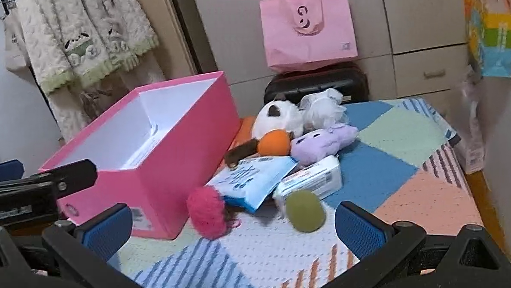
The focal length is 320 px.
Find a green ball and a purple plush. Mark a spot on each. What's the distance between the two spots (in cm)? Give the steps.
Green ball: pixel (305, 212), depth ≈ 31.9 cm
Purple plush: pixel (324, 142), depth ≈ 38.5 cm
Gap across the image ≈ 8.0 cm
Depth gap = 38.5 - 31.9 = 6.6 cm
Total distance = √(gap across the image² + depth gap²) = √(8.0² + 6.6²) = 10.4 cm
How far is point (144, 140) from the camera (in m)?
0.647
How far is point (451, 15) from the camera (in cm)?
96.5
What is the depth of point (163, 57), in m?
1.475
